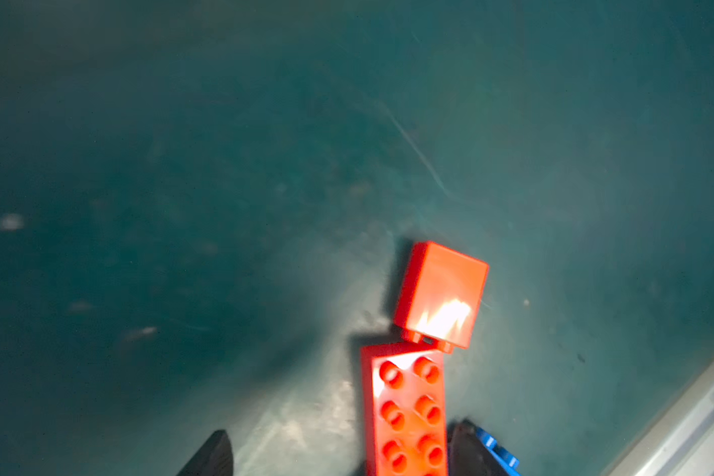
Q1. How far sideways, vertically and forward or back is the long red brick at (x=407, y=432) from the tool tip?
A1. 2.7 cm right, 4.7 cm down and 2.8 cm forward, relative to the hand.

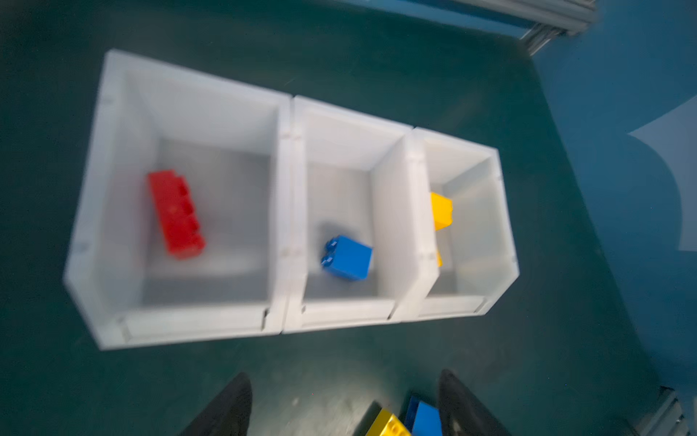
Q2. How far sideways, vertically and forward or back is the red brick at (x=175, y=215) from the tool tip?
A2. 13.6 cm left, 0.7 cm up and 11.5 cm forward, relative to the hand.

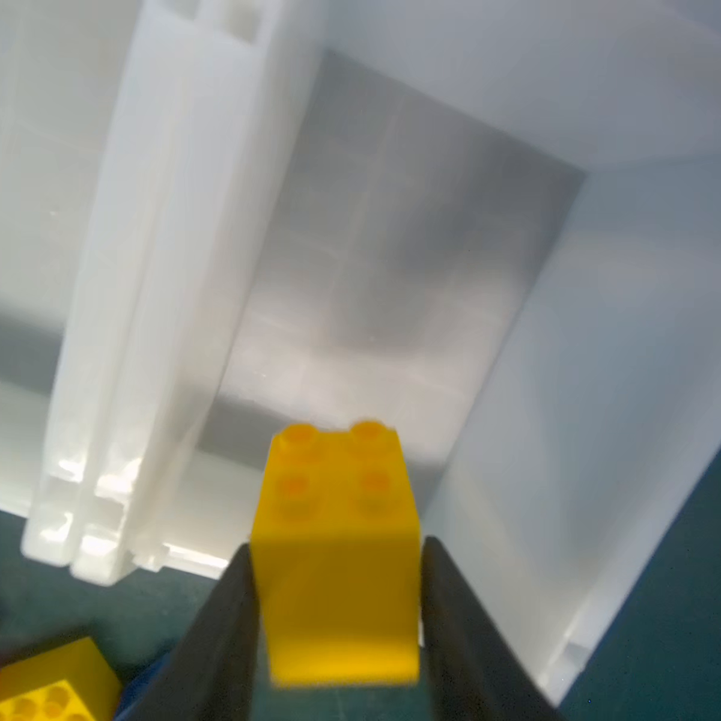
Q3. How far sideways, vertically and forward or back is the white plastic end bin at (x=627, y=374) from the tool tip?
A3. 7.4 cm right, 3.8 cm up and 2.5 cm forward, relative to the hand.

